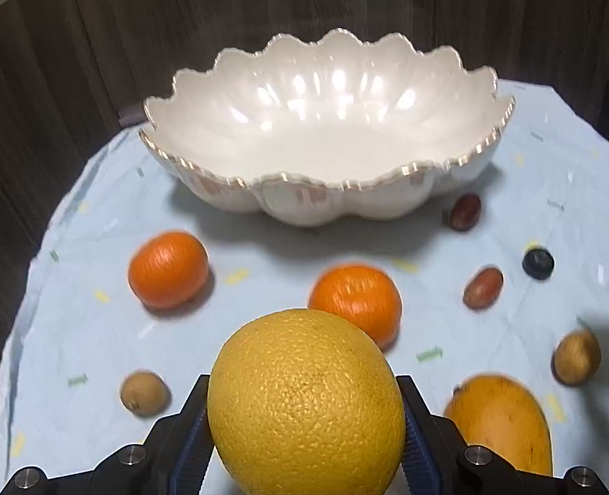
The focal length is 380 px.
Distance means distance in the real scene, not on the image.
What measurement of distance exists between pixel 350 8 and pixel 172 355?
1.917 feet

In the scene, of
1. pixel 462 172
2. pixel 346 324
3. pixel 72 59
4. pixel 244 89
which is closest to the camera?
pixel 346 324

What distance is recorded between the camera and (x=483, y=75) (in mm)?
271

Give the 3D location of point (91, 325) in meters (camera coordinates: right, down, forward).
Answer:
(-0.133, 0.045, 0.204)

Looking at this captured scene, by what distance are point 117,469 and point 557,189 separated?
0.330 m

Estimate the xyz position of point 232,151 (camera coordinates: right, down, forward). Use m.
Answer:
(-0.062, -0.084, 0.317)

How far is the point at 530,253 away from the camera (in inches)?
8.06

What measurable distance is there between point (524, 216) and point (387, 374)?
20.9 centimetres

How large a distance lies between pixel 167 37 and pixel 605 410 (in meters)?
0.707

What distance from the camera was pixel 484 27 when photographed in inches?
21.20

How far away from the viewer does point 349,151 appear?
0.303 meters

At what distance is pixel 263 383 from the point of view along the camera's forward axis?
80 mm

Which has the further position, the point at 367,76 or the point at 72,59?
the point at 72,59

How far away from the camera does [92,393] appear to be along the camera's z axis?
0.171 meters

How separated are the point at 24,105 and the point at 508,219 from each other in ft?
2.684

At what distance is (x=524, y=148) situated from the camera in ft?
0.989

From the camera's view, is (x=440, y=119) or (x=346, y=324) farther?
(x=440, y=119)

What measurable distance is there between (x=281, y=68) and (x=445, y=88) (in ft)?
0.549

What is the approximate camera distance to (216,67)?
34.3 centimetres

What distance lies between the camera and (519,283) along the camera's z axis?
20.0 cm

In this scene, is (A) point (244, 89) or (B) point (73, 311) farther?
(A) point (244, 89)

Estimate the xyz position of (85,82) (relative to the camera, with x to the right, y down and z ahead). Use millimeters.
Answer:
(-399, -315, 564)

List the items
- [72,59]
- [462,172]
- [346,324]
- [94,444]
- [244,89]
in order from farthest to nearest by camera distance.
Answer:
1. [72,59]
2. [244,89]
3. [462,172]
4. [94,444]
5. [346,324]
